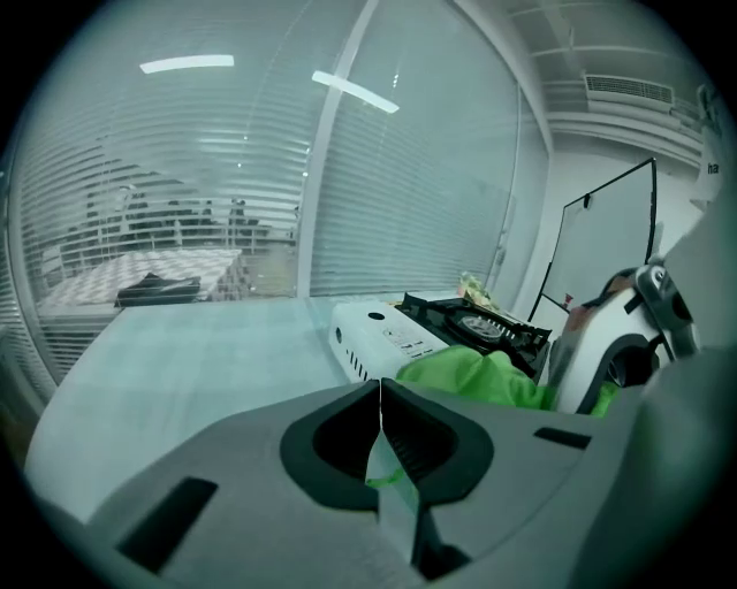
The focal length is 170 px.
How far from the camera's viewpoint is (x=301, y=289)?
426 millimetres

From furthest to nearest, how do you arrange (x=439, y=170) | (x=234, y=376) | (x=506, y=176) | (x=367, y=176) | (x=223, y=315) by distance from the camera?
(x=506, y=176) > (x=439, y=170) > (x=367, y=176) > (x=223, y=315) > (x=234, y=376)

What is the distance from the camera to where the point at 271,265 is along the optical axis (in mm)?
382

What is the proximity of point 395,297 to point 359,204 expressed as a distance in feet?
1.002

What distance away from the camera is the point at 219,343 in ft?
0.710

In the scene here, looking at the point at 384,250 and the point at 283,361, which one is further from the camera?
the point at 384,250

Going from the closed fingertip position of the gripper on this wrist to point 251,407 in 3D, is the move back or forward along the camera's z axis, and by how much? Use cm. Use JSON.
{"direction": "forward", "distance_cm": 3.8}

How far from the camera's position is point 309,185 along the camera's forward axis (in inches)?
13.48

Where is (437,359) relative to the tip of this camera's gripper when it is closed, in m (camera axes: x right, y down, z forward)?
(0.046, 0.002, 0.027)

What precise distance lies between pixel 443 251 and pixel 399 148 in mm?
427

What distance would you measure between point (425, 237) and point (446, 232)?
0.122 meters

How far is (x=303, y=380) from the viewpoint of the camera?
0.669 ft

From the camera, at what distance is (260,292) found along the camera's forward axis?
38.8 cm

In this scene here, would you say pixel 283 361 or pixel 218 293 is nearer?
pixel 283 361

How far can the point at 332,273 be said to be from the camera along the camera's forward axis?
49.2 centimetres

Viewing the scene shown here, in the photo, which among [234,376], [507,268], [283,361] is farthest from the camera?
[507,268]

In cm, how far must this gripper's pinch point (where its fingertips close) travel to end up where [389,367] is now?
4.3

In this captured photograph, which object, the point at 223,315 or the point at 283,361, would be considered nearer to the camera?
the point at 283,361

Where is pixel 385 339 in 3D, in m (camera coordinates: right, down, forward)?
(0.012, 0.049, 0.180)

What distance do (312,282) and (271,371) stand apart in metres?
0.301

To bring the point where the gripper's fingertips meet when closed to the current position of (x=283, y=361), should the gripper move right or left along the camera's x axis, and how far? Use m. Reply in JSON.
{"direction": "left", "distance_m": 0.137}

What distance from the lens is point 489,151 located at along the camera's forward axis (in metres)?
0.604

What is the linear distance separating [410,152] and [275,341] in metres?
0.617

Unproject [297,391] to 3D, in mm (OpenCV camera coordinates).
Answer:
(-92, 119, 185)

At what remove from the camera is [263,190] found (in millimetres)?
312

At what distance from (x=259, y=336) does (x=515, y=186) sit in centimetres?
148.0

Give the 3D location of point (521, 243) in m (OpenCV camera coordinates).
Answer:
(1.405, -0.485, 1.328)
